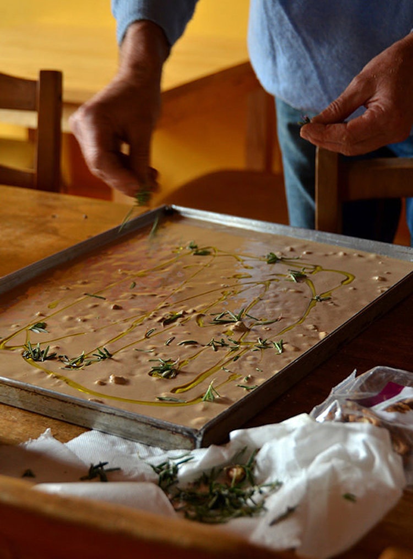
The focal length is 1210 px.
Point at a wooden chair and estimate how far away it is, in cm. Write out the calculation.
Pixel: (236, 195)
Endpoints: (166, 196), (285, 198)
Apparent size = sqrt((285 - 166)^2 + (198 - 196)^2) = 119 px
Real size ≈ 22.0 cm
Depth = focal length * real size / apparent size = 1210 * 22.0 / 119 = 223.7 cm
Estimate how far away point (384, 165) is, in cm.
156.4
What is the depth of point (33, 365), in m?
1.146
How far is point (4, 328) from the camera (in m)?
1.220
